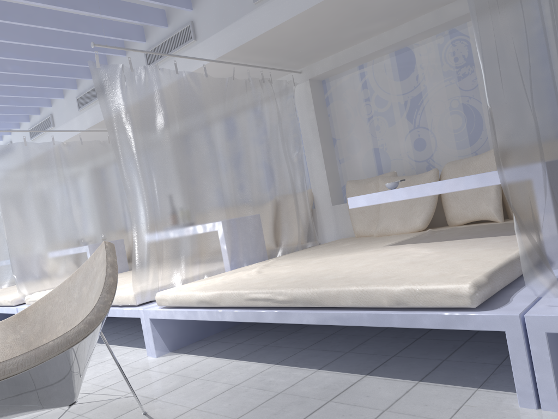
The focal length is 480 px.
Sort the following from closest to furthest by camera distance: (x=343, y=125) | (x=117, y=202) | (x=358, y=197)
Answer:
(x=358, y=197) → (x=343, y=125) → (x=117, y=202)

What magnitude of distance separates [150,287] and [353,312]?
159cm

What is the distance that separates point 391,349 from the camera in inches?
91.2

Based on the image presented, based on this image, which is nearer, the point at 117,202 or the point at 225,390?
the point at 225,390

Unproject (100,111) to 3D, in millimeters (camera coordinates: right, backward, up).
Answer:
(-1860, -5036, 1025)

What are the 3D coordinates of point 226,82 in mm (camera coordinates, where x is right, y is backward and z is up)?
(-409, -3797, 996)

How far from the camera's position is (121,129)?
3.06 metres

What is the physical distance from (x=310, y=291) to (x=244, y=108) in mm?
2182

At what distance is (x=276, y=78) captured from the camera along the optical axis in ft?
15.2

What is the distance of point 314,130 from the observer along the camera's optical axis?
446cm

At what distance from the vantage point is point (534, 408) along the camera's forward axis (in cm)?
151

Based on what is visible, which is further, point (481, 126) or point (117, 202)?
point (117, 202)

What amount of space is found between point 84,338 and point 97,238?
3824 mm

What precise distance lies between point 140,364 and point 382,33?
3036 millimetres

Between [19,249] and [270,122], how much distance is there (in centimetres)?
269

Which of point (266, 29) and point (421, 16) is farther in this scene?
point (421, 16)

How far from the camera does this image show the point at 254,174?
3.83m

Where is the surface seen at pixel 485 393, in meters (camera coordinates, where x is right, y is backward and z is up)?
(0.72, -1.67, -0.64)

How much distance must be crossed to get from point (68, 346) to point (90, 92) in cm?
419

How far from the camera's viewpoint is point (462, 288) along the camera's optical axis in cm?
163

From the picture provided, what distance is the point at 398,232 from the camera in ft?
12.1

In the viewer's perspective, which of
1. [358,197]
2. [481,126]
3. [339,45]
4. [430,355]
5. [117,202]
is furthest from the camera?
[117,202]

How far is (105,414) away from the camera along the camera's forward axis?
2.15 m
